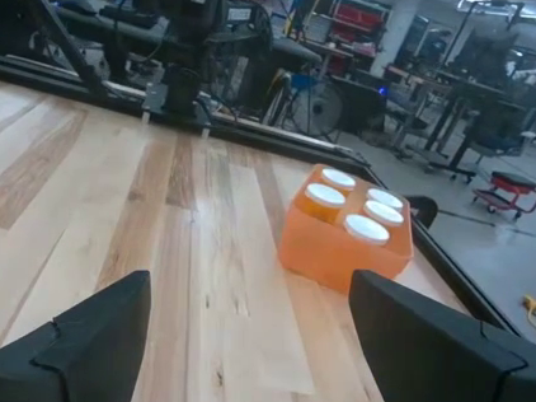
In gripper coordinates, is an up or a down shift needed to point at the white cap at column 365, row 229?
down
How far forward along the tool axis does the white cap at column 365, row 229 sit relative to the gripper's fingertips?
297 mm
